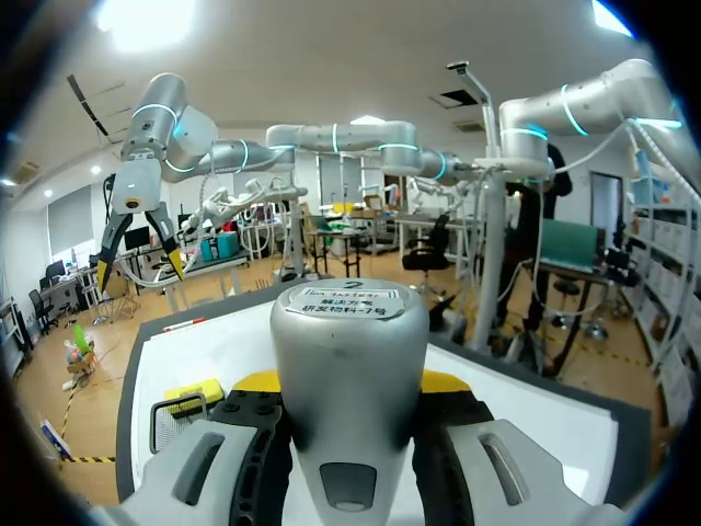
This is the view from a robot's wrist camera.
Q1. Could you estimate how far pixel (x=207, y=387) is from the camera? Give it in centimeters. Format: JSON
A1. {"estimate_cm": 29.0}

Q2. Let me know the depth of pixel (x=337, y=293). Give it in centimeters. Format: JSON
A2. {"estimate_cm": 7.6}

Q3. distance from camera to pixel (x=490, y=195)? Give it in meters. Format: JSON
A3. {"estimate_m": 0.857}

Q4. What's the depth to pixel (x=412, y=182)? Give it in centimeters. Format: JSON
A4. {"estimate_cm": 362.9}

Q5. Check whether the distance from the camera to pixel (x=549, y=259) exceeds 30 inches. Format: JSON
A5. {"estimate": true}

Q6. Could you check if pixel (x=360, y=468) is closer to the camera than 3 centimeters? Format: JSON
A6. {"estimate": false}

